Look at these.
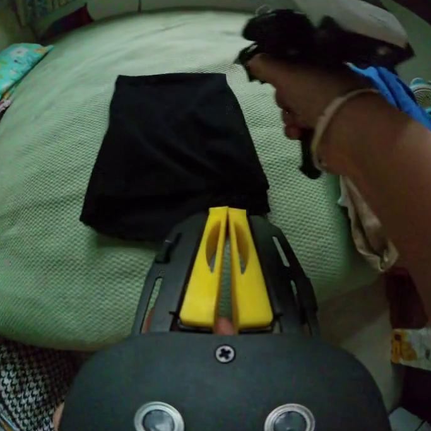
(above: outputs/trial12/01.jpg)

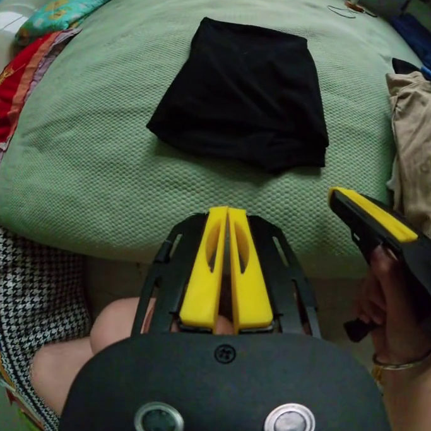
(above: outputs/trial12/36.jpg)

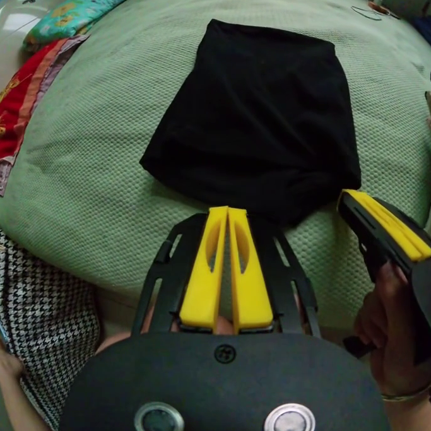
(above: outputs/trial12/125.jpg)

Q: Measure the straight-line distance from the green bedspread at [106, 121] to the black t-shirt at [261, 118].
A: 28.1 cm
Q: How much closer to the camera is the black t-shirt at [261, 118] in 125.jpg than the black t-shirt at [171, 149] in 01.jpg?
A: 6.3 cm
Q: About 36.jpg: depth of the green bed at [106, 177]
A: 29.0 cm
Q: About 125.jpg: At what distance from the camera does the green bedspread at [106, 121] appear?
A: 27.8 cm
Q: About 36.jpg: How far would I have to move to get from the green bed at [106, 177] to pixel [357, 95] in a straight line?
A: 55.4 cm
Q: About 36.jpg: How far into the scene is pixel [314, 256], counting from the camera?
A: 26.6 cm
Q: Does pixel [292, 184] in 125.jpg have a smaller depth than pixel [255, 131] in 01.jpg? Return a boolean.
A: True
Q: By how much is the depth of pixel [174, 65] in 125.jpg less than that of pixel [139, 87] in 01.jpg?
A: 4.6 cm
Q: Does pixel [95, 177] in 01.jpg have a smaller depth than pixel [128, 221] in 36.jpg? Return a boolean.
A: True
